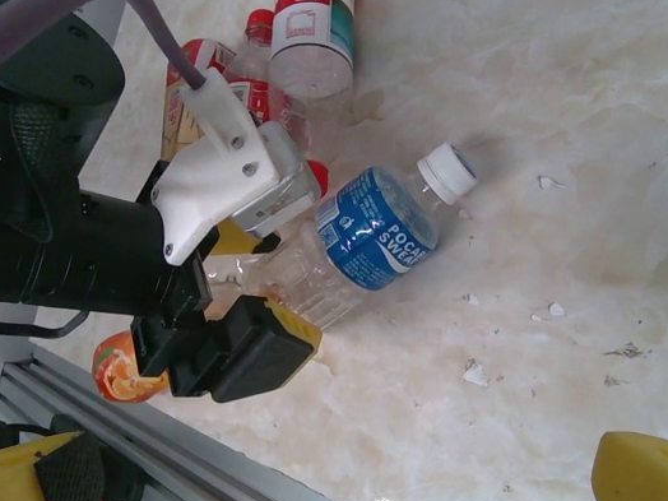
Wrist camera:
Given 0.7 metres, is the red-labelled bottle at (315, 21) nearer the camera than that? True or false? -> True.
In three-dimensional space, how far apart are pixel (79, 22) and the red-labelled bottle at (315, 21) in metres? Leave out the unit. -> 0.216
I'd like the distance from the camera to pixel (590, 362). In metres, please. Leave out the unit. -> 0.243
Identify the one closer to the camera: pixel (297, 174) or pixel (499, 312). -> pixel (297, 174)
